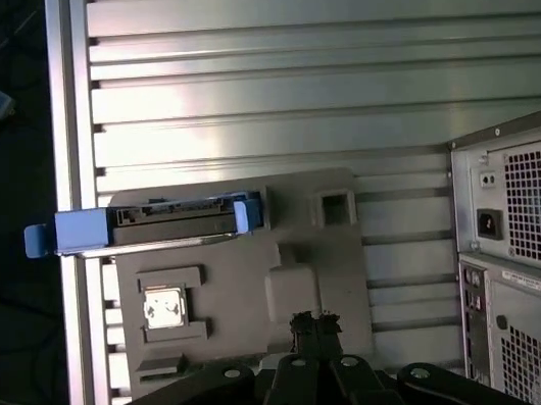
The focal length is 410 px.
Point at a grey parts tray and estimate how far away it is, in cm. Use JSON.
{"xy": [222, 300], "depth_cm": 35.4}
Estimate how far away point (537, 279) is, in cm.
25.0
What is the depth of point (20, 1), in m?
1.172
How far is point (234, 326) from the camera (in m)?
0.354
